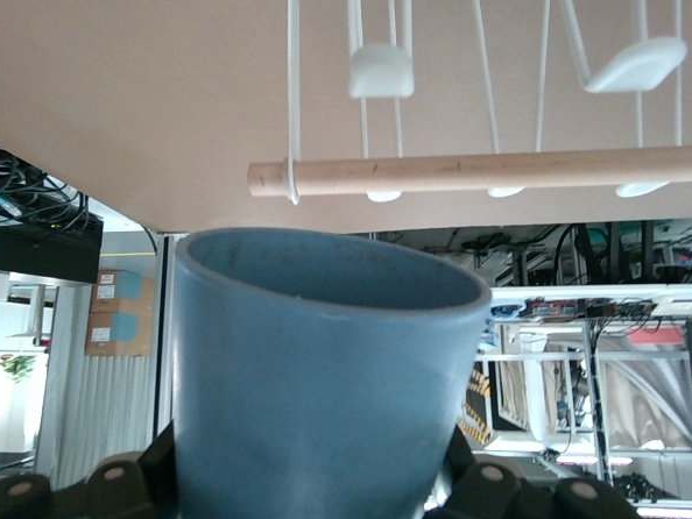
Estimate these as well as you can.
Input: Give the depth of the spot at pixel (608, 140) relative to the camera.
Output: 52.5 cm
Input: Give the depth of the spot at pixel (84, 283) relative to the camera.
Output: 81.1 cm
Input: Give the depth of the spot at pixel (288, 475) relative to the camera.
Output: 9.1 cm
